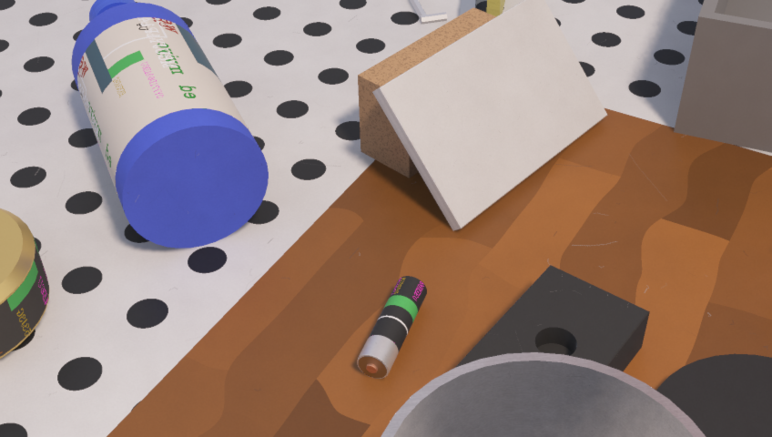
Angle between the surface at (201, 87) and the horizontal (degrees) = 29
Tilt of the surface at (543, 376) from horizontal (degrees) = 90
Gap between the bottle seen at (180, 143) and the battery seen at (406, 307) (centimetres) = 8.2
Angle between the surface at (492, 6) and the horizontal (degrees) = 90
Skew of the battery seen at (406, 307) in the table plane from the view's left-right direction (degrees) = 69
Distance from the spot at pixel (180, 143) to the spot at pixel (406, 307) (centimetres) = 12.4
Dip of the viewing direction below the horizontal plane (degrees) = 41
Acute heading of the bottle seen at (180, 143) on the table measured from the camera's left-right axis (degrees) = 66
